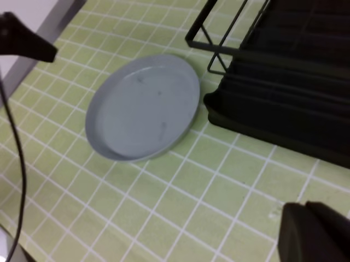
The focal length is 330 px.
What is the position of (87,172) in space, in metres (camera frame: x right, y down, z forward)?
(-0.118, 0.046, 0.484)

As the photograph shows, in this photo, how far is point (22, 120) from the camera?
60.3 centimetres

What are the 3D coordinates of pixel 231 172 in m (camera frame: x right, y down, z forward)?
(0.074, 0.038, 0.394)

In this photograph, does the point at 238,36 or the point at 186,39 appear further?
the point at 238,36

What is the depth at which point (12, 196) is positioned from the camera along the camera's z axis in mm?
525

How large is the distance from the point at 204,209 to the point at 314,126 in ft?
0.503

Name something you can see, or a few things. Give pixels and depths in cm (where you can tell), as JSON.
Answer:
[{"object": "shelf", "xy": [284, 71]}, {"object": "plate", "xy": [145, 106], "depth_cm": 49.6}]

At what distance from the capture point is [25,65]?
2.188 feet

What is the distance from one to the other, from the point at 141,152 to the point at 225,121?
0.127 m

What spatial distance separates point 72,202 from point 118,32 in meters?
0.316

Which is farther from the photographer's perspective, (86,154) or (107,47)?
(107,47)

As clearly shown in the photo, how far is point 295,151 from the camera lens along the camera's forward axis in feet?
1.227

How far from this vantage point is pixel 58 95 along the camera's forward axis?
590 mm

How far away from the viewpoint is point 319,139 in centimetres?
36.1

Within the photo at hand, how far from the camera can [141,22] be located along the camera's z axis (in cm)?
59.0

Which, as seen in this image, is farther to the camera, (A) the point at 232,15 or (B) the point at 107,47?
(B) the point at 107,47

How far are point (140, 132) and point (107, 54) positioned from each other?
19.0 cm

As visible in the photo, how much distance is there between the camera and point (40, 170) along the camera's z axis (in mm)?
526
